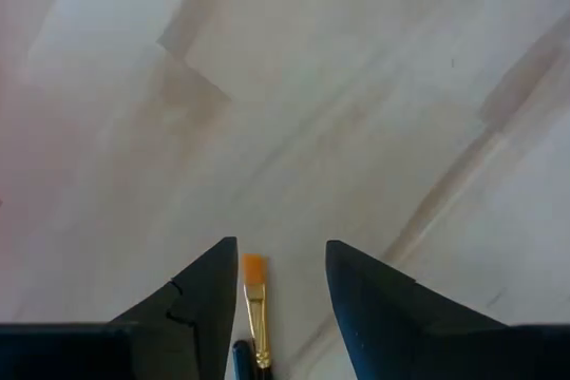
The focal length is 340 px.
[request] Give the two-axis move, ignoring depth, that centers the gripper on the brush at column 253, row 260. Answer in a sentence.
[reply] You'd go 0.9 cm to the left and 1.6 cm down.
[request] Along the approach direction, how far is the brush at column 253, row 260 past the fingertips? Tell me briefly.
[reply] 2.1 cm or so.
